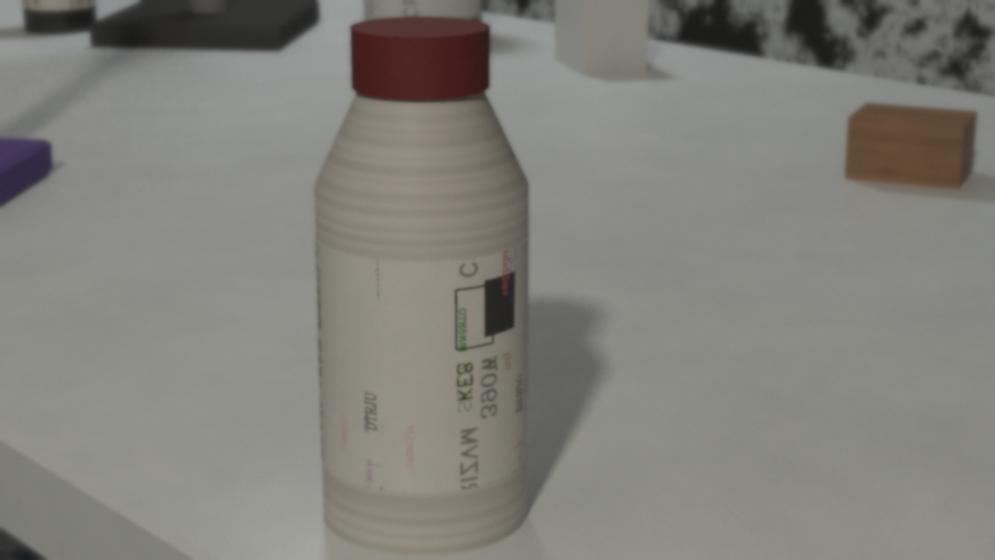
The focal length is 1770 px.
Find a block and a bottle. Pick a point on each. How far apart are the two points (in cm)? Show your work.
Block: pixel (910, 145), depth ~ 71.3 cm
Bottle: pixel (422, 298), depth ~ 37.0 cm
Difference across the image ~ 19.2 cm
Depth difference = 71.3 - 37.0 = 34.3 cm
Total distance = sqrt(difference across the image**2 + depth difference**2) = sqrt(19.2**2 + 34.3**2) = 39.3 cm
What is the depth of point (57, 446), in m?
0.447
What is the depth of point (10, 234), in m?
0.642
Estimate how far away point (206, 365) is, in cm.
50.6
